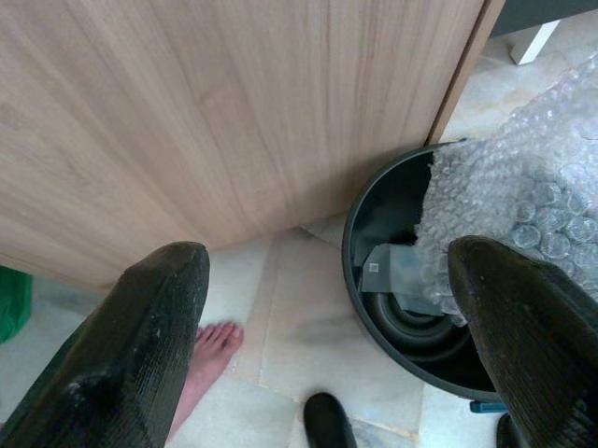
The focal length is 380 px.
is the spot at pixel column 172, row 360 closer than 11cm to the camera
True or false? True
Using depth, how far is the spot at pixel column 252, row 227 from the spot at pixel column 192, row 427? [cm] 33.0
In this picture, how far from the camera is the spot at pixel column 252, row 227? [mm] 592
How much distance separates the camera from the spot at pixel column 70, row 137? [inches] 11.6
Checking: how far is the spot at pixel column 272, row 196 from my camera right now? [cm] 50.4
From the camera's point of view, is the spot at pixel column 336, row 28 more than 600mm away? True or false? False
